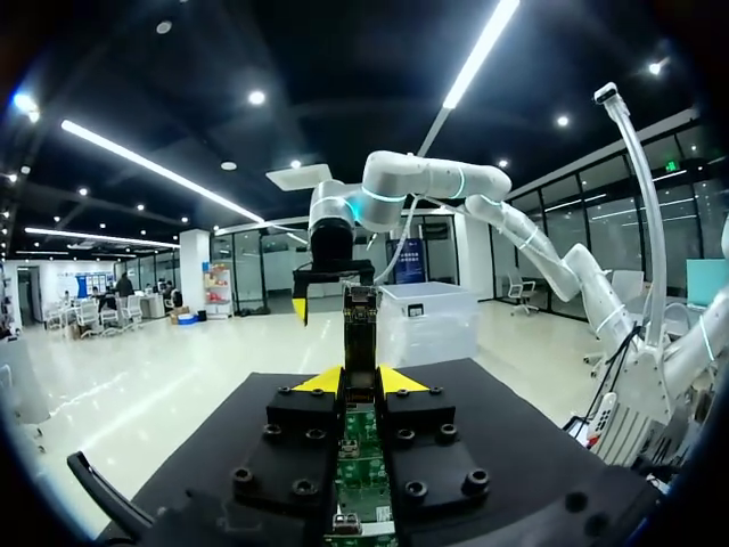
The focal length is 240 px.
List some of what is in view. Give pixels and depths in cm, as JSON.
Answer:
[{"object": "optical module", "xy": [360, 315], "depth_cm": 11.5}]

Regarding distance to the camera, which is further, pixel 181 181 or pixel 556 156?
pixel 556 156

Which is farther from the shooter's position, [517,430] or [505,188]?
[505,188]

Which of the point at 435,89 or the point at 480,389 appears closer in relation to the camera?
the point at 480,389

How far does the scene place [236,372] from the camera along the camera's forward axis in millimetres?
2295

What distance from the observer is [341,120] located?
227.5 centimetres

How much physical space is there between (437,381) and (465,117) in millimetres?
2837

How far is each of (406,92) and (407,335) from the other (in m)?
2.432

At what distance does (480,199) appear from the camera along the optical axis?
61.9 cm

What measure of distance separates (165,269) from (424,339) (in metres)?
7.066

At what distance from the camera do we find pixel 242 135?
2.199 m

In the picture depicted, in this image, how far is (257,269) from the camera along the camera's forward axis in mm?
5544

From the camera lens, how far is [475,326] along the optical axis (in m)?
2.368

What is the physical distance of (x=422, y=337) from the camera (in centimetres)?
229.5

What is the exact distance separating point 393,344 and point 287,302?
3545mm

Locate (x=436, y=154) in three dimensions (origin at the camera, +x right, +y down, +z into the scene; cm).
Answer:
(103.5, -182.4, 311.9)

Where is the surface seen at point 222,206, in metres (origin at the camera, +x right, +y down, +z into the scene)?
(-3.135, -1.536, 4.379)

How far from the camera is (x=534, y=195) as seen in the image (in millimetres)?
3751
